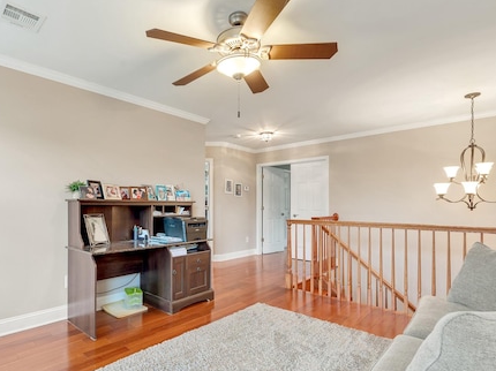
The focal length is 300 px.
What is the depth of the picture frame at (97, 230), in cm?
303.5
